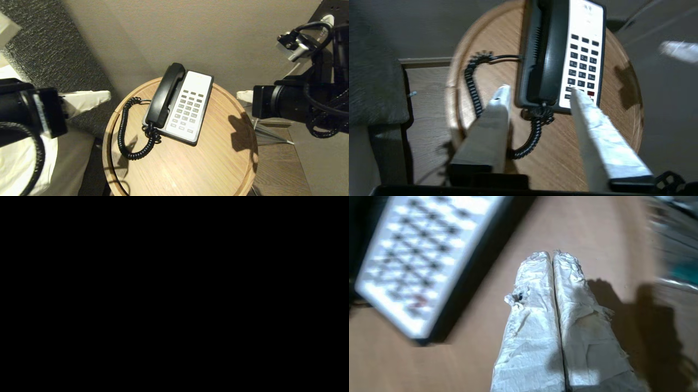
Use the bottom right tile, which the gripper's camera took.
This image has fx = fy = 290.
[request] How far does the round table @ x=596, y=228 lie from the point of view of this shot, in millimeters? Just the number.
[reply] 213
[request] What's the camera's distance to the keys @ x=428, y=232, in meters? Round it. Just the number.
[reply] 0.21
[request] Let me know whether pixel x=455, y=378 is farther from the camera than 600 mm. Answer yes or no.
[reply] No
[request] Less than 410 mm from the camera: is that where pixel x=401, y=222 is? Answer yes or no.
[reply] Yes
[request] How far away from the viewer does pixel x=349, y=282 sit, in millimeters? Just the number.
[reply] 253
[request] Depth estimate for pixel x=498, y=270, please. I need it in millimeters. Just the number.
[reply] 240
